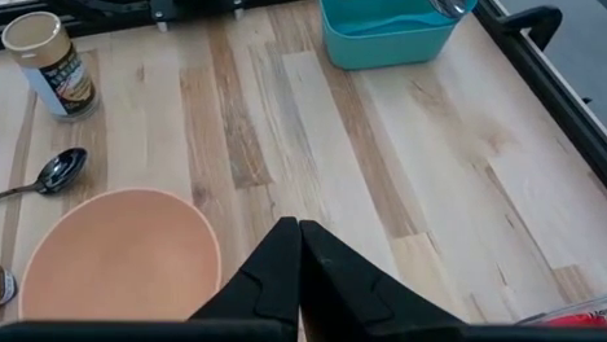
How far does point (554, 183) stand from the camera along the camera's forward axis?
0.446 m

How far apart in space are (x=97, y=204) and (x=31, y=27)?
20.9cm

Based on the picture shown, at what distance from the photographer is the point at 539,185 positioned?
0.443 metres

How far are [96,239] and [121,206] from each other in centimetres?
3.7

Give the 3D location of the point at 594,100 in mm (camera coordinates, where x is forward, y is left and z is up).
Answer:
(1701, -1096, 269)

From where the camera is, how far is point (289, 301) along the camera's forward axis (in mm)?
64

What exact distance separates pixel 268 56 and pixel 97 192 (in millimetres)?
266

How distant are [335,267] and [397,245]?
339 millimetres

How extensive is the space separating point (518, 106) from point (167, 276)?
42.1cm

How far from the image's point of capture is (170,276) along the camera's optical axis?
358 mm

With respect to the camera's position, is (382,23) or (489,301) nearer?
(489,301)

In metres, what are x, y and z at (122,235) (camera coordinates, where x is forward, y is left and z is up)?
(0.355, 0.159, -0.056)

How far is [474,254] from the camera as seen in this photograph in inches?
15.77

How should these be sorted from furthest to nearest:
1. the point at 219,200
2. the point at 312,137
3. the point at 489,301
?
the point at 312,137 > the point at 219,200 > the point at 489,301

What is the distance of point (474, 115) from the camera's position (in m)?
0.490

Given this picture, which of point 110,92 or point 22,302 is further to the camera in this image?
point 110,92

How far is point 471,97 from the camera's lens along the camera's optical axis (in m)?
0.505

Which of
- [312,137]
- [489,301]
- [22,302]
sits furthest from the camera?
[312,137]

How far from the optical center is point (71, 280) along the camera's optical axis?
328 millimetres

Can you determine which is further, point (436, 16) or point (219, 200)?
point (436, 16)

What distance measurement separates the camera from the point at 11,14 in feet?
1.787

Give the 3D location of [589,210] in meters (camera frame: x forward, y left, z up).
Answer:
(0.431, -0.272, -0.038)

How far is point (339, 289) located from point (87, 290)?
1.115 ft
